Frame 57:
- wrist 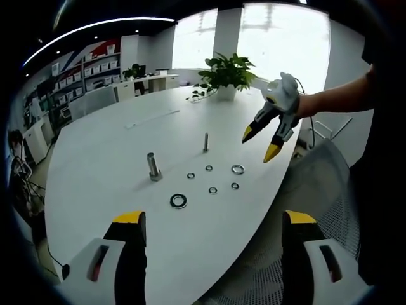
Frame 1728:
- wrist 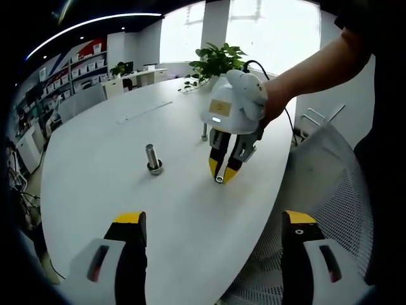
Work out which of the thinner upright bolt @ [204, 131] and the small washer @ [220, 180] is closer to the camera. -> The small washer.
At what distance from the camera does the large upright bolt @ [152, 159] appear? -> 25.0 centimetres.
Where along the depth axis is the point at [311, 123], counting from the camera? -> 118.4 centimetres.
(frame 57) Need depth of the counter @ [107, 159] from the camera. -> 32.8 centimetres.
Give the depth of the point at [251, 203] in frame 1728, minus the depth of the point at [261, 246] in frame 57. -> 4.7 centimetres.
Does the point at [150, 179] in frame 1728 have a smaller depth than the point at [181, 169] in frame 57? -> Yes.
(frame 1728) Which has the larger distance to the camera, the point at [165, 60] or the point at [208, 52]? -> The point at [165, 60].
